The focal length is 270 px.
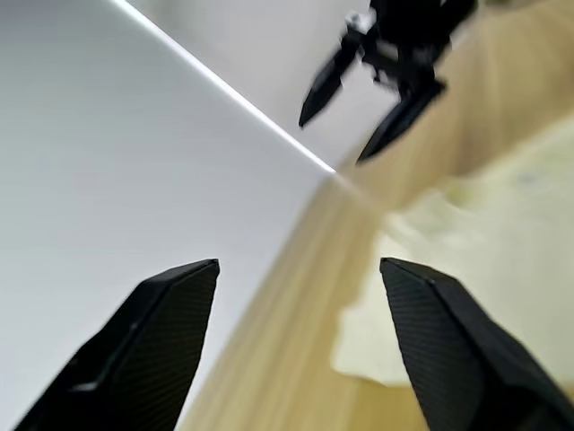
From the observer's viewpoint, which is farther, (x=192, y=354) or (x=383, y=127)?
(x=383, y=127)

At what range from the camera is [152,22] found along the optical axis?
98.9cm

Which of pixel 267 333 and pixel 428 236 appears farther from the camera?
pixel 267 333

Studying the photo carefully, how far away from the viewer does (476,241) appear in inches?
9.53

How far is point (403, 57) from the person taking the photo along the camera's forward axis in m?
0.216

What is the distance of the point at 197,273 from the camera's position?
8.2 cm

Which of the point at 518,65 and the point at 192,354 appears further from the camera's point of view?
the point at 518,65

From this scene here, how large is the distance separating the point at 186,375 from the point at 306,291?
0.454 m

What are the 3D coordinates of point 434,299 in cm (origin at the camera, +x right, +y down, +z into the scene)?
(3.5, 1.6, 6.6)

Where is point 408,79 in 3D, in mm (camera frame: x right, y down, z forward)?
(97, -126, 224)

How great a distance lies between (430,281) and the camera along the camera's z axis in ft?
0.232

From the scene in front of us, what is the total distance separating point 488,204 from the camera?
25.9cm

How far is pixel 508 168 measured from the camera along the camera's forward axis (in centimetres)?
26.9

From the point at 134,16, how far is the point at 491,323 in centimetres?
135.6

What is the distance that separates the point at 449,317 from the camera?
6.1cm

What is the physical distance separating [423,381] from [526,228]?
205 millimetres

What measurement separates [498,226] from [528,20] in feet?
1.517

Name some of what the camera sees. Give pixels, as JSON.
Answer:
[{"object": "shirt", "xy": [489, 269]}]
